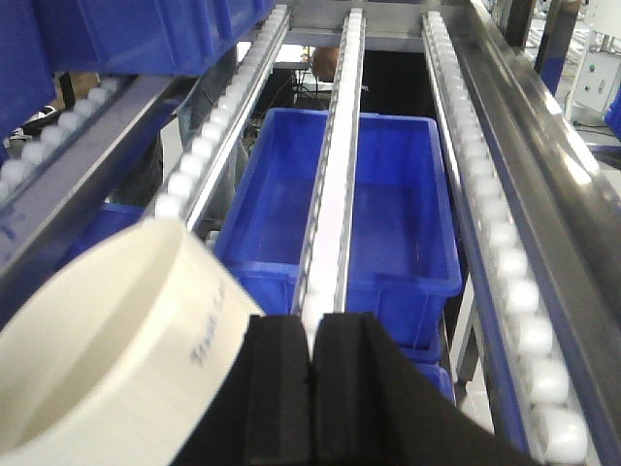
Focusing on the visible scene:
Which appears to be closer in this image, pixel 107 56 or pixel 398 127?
pixel 107 56

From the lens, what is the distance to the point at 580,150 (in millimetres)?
494

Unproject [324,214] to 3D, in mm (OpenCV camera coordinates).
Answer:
(12, -3, 415)

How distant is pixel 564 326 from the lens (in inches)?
14.79

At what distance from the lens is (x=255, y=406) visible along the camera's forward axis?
3.26 inches

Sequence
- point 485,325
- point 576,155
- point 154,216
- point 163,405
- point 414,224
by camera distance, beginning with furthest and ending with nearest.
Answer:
1. point 414,224
2. point 576,155
3. point 154,216
4. point 485,325
5. point 163,405

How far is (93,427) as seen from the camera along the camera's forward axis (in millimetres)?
150

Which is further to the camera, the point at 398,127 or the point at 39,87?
the point at 398,127

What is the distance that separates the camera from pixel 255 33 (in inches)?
32.81

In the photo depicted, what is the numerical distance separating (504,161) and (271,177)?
515mm

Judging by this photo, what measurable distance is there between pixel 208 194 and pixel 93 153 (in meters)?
0.109

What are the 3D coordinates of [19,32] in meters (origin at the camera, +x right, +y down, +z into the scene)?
(-0.304, -0.194, 0.511)

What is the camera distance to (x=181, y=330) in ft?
0.555

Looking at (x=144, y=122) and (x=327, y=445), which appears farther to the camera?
(x=144, y=122)

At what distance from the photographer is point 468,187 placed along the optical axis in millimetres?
466

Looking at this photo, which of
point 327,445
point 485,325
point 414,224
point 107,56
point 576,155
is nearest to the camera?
point 327,445

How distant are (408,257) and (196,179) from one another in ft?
1.495

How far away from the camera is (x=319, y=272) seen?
36.4cm

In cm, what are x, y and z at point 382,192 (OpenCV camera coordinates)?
(14.4, -4.9, 96.3)

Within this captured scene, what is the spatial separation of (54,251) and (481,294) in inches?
13.17

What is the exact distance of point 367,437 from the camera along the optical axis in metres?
0.081

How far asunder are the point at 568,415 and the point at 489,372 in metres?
0.063
